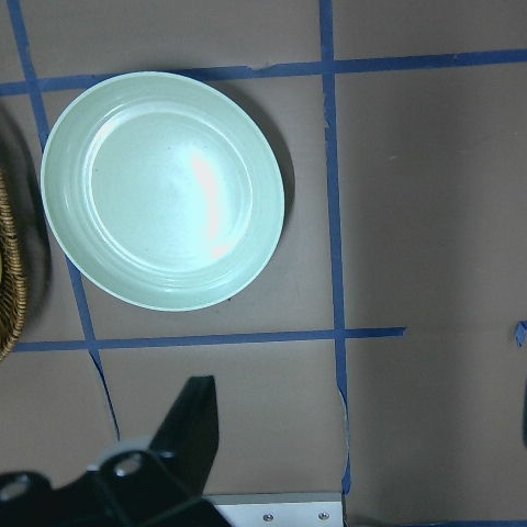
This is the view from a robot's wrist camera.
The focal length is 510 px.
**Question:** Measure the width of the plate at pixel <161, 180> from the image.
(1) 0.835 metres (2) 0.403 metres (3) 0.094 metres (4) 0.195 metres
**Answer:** 4

